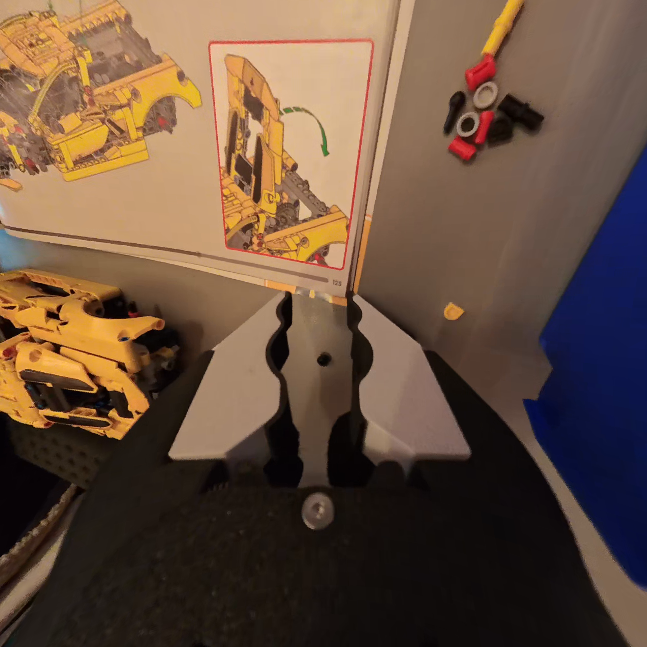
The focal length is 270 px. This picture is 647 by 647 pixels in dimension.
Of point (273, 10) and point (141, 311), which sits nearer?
point (273, 10)

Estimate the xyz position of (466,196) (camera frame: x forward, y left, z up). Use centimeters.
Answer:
(11.8, -6.2, 5.5)

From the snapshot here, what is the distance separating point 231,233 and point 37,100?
124mm

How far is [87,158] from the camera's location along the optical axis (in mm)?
159

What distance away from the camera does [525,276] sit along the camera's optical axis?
12.4cm

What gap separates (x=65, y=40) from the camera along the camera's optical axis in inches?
5.22

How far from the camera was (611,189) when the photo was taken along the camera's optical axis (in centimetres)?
10.4

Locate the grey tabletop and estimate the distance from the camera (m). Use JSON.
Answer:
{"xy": [437, 217], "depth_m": 0.124}

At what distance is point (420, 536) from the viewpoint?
1.82 inches

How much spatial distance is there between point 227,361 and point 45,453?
0.43 metres

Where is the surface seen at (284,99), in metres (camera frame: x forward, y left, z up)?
(0.121, 0.017, 0.100)

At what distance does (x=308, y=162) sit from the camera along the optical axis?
0.13m

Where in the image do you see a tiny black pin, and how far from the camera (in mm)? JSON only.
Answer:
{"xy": [324, 359], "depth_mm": 176}

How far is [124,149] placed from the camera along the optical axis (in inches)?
5.99

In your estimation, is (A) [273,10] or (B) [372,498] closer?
(B) [372,498]

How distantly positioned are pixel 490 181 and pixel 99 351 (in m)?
0.23

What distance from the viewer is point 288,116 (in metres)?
0.12

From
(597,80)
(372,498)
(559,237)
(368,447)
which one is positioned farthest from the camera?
(559,237)

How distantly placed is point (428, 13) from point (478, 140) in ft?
0.15
